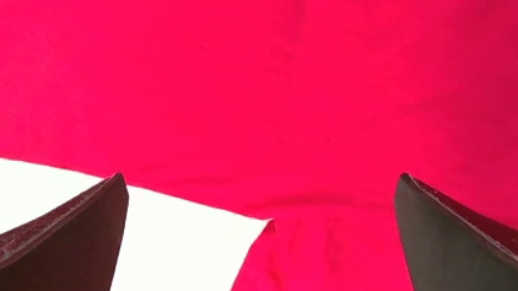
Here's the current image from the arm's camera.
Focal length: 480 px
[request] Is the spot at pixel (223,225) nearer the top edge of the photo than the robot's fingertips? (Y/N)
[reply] N
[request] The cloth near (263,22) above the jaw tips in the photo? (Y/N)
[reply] Y
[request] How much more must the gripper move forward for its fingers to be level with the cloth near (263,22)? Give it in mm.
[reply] 171 mm
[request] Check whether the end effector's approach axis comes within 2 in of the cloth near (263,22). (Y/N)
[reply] N
